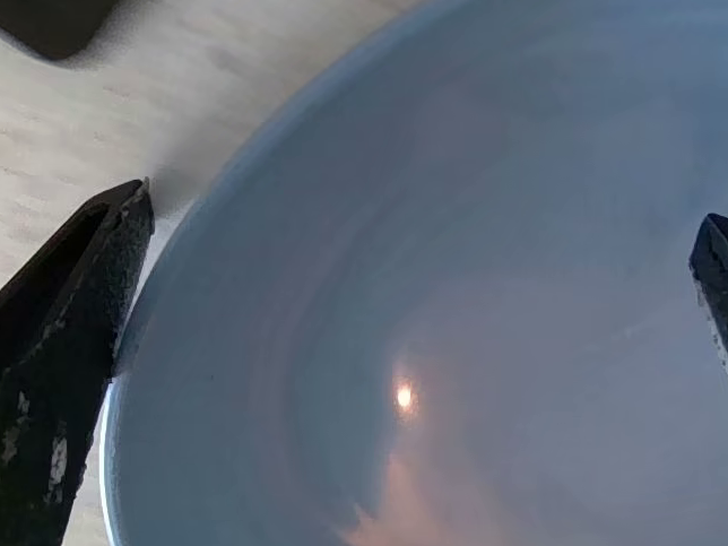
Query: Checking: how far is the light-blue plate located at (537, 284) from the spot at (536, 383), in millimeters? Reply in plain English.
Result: The Euclidean distance from the light-blue plate located at (537, 284) to the spot at (536, 383) measures 23 mm.
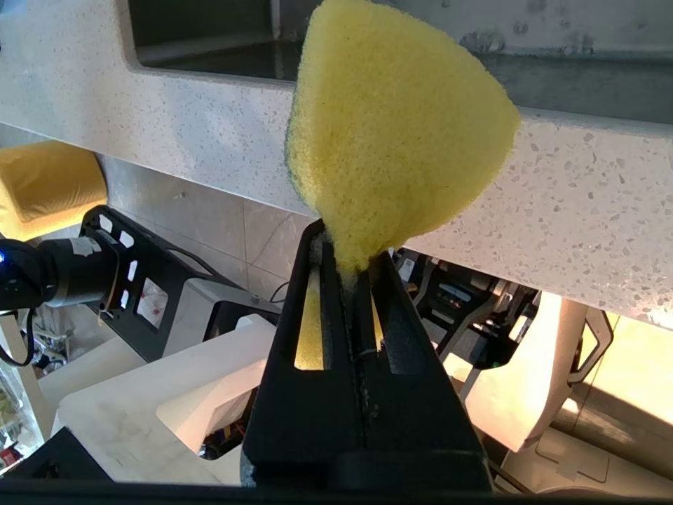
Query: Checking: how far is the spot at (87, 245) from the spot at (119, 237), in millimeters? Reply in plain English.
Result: The Euclidean distance from the spot at (87, 245) to the spot at (119, 237) measures 41 mm.
